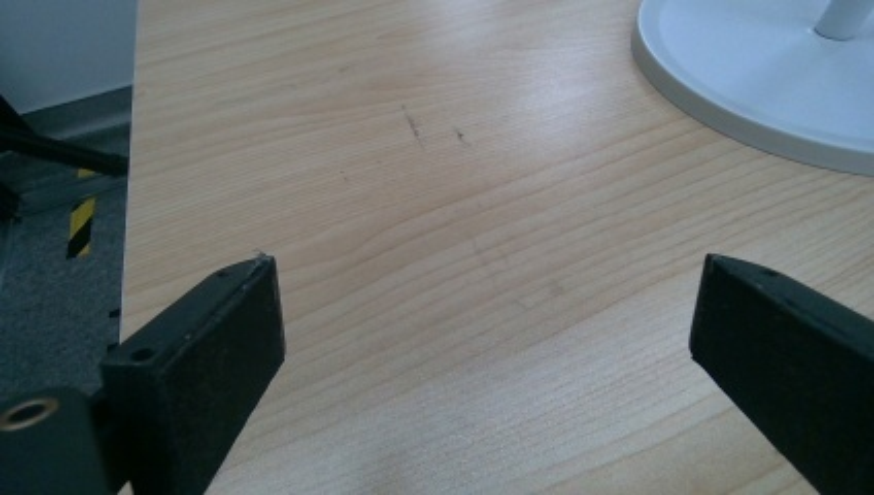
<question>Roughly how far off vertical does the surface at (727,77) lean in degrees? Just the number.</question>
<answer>89</answer>
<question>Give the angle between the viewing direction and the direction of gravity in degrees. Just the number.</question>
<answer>37</answer>
